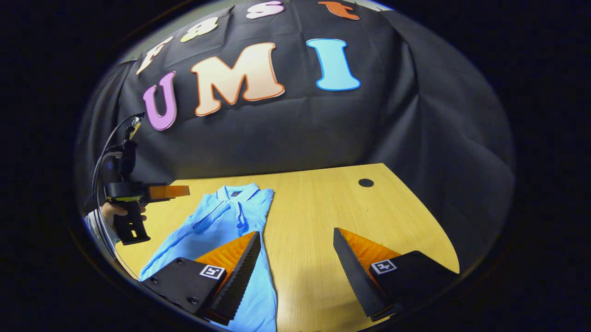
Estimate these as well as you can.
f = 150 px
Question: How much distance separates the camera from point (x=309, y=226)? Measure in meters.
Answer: Somewhere near 0.34 metres.

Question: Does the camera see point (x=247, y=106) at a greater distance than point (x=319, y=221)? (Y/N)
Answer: Y.

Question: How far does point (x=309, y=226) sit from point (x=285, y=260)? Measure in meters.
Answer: approx 0.12 metres

